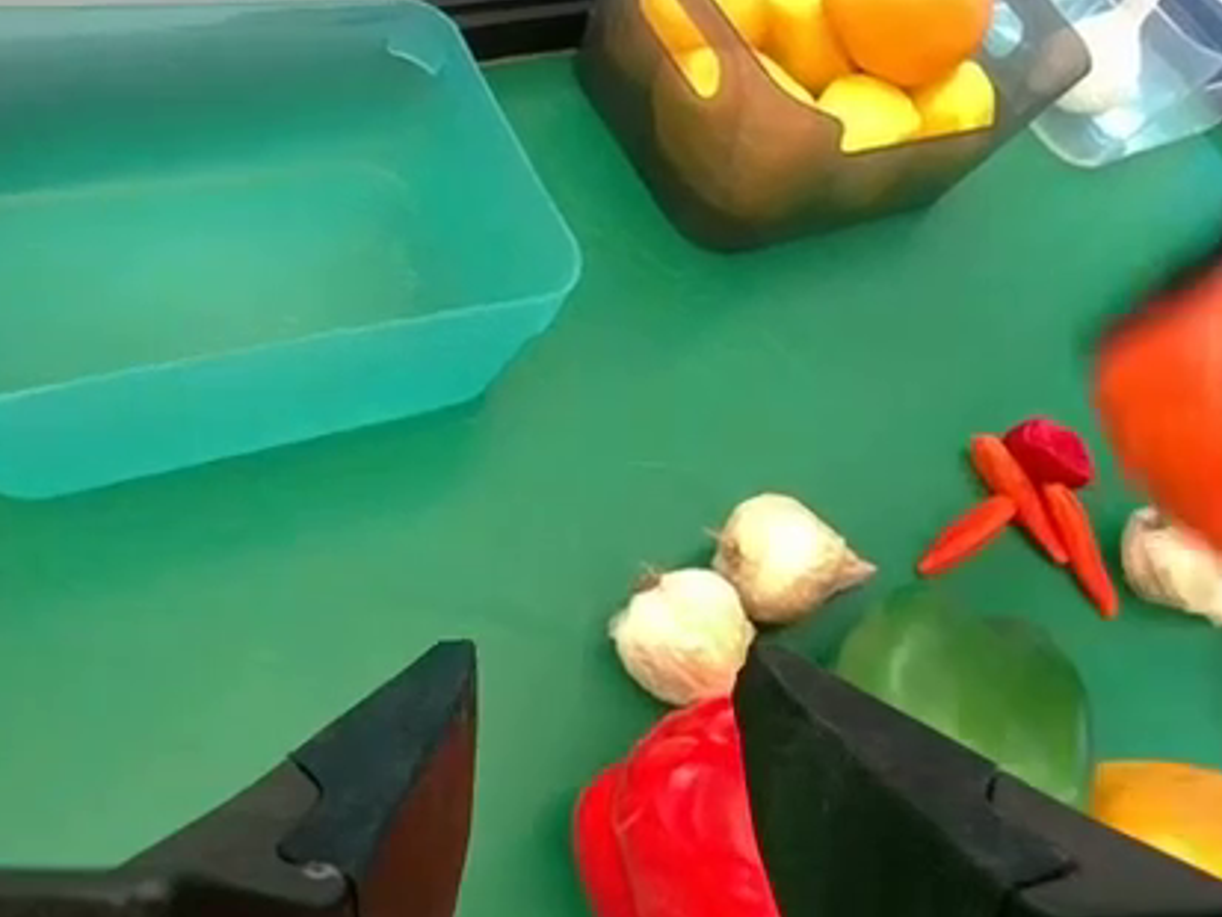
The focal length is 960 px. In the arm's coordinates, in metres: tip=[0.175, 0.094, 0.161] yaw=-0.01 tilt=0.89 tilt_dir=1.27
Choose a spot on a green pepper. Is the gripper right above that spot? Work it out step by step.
Green pepper: at (963, 667)
Spot straight below the gripper: (325, 886)
Offset right in the picture ≈ 0.161 m
Offset up in the picture ≈ 0.055 m
Picture right, in the arm's axes = (cos(yaw), sin(yaw)) = (cos(-0.01), sin(-0.01)) = (1.000, -0.010)
Picture up, in the arm's axes = (-sin(yaw), cos(yaw)) = (0.010, 1.000)
Move = offset right × picture right + offset up × picture up = 0.161 × (1.000, -0.010) + 0.055 × (0.010, 1.000) = (0.162, 0.053) m
Target = tip + move = (0.175, 0.094) + (0.162, 0.053) = (0.337, 0.147) m
Distance to move = √(0.162² + 0.053²) = 0.170 m
Lined up (within 0.02 m)? 0.170 ≥ 0.02, so no
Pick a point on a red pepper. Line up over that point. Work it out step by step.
Red pepper: at (673, 871)
Spot straight below the gripper: (325, 886)
Offset right in the picture ≈ 0.070 m
Offset up in the picture ≈ -0.001 m
Picture right, in the arm's axes = (cos(yaw), sin(yaw)) = (cos(-0.01), sin(-0.01)) = (1.000, -0.010)
Picture up, in the arm's axes = (-sin(yaw), cos(yaw)) = (0.010, 1.000)
Move = offset right × picture right + offset up × picture up = 0.070 × (1.000, -0.010) + (-0.001) × (0.010, 1.000) = (0.070, -0.002) m
Target = tip + move = (0.175, 0.094) + (0.070, -0.002) = (0.245, 0.092) m
Distance to move = √(0.070² + (-0.002)²) = 0.070 m
Lined up before the move (within 0.02 m)? 0.070 ≥ 0.02, so no
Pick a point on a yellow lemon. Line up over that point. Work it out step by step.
Yellow lemon: at (954, 102)
Spot straight below the gripper: (325, 886)
Offset right in the picture ≈ 0.242 m
Offset up in the picture ≈ 0.327 m
Picture right, in the arm's axes = (cos(yaw), sin(yaw)) = (cos(-0.01), sin(-0.01)) = (1.000, -0.010)
Picture up, in the arm's axes = (-sin(yaw), cos(yaw)) = (0.010, 1.000)
Move = offset right × picture right + offset up × picture up = 0.242 × (1.000, -0.010) + 0.327 × (0.010, 1.000) = (0.245, 0.325) m
Target = tip + move = (0.175, 0.094) + (0.245, 0.325) = (0.420, 0.419) m
Distance to move = √(0.245² + 0.325²) = 0.407 m
Lined up before the move (within 0.02 m)? 0.407 ≥ 0.02, so no
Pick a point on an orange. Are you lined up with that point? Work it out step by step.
Orange: at (909, 25)
Spot straight below the gripper: (325, 886)
Offset right in the picture ≈ 0.201 m
Offset up in the picture ≈ 0.332 m
Picture right, in the arm's axes = (cos(yaw), sin(yaw)) = (cos(-0.01), sin(-0.01)) = (1.000, -0.010)
Picture up, in the arm's axes = (-sin(yaw), cos(yaw)) = (0.010, 1.000)
Move = offset right × picture right + offset up × picture up = 0.201 × (1.000, -0.010) + 0.332 × (0.010, 1.000) = (0.204, 0.330) m
Target = tip + move = (0.175, 0.094) + (0.204, 0.330) = (0.379, 0.424) m
Distance to move = √(0.204² + 0.330²) = 0.388 m
Lined up (within 0.02 m)? 0.388 ≥ 0.02, so no
